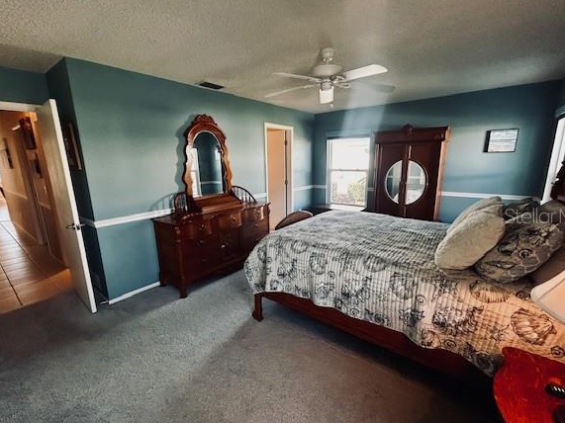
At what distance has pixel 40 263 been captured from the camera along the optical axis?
372 centimetres

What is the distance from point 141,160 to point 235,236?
4.62 feet

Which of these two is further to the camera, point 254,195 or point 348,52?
point 254,195

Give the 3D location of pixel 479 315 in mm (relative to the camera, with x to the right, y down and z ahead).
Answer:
(1061, 563, 1357)

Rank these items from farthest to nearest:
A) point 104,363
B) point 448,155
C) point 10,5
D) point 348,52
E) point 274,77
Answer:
point 448,155
point 274,77
point 348,52
point 104,363
point 10,5

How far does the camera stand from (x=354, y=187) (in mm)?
5022

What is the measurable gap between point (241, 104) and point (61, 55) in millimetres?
2060

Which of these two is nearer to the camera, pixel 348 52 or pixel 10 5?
pixel 10 5

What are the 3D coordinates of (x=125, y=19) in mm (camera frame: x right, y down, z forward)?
(-1029, -1257, 1658)

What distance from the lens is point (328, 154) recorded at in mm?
5244

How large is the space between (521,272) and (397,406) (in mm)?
1055

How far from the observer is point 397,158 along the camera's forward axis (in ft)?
13.0

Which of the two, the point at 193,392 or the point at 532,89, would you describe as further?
the point at 532,89

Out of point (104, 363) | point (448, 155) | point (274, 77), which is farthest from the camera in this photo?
point (448, 155)

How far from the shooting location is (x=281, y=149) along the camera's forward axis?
4.96m

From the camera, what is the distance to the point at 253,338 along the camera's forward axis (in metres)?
2.12

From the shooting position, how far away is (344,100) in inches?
157

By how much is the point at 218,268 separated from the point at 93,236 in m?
1.35

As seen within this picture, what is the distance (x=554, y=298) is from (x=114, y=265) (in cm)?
325

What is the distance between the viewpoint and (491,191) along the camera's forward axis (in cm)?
372

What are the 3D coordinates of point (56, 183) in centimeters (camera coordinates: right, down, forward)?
(-229, -29, 254)

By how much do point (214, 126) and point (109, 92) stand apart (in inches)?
45.9

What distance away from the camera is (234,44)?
2048 mm
